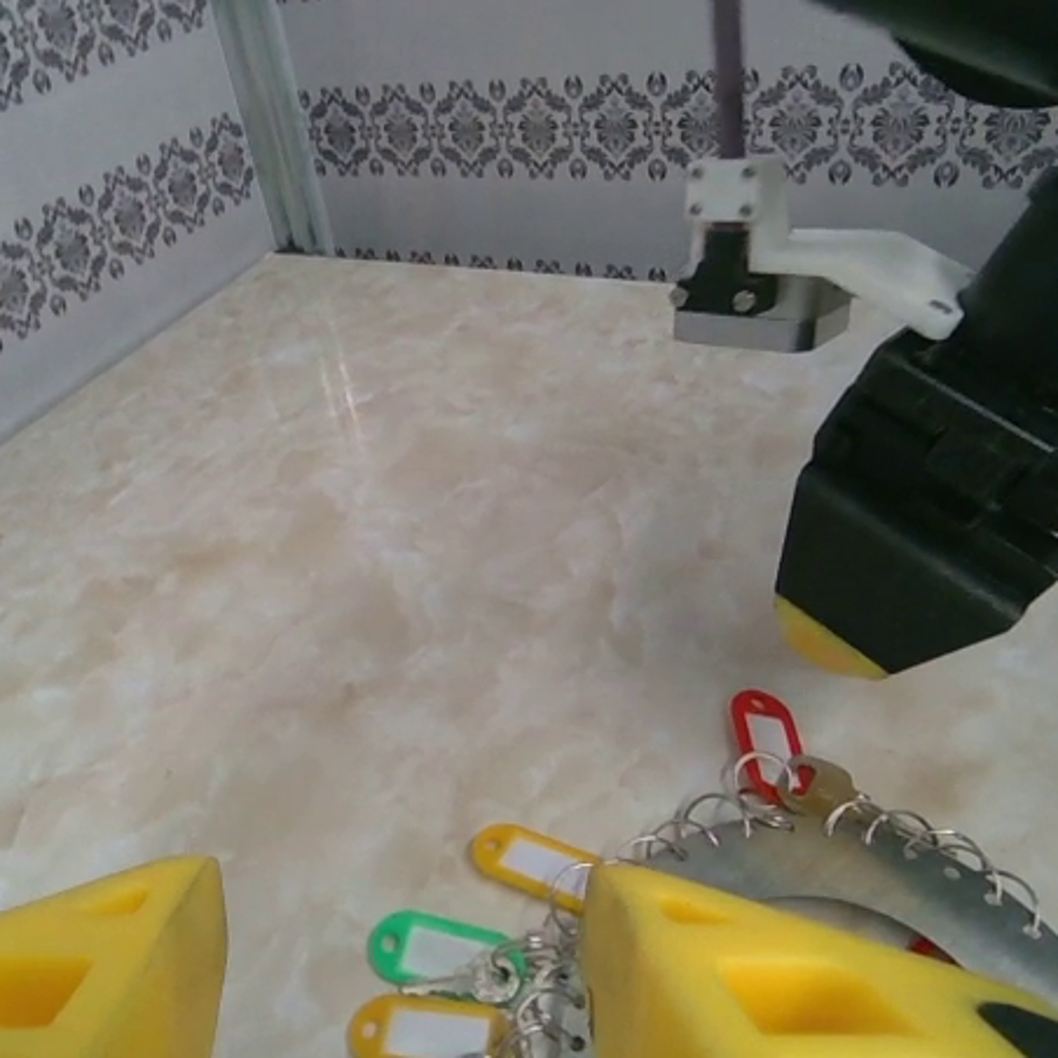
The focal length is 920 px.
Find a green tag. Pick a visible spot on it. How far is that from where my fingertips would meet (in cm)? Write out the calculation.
Where the fingertips would meet: pixel (404, 905), depth ~ 9.4 cm
Green tag: pixel (431, 946), depth ~ 28.8 cm
Ahead = object depth - fingertip depth = 28.8 - 9.4 = 19.4 cm
Right of the fingertips ~ 1.0 cm
Down from the fingertips ~ 8.4 cm
Total distance = sqrt(ahead**2 + right**2 + down**2) = sqrt(19.4**2 + 1.0**2 + 8.4**2) = 21.2 cm
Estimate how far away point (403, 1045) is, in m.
0.267
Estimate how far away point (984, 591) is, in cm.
20.9
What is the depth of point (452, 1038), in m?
0.266
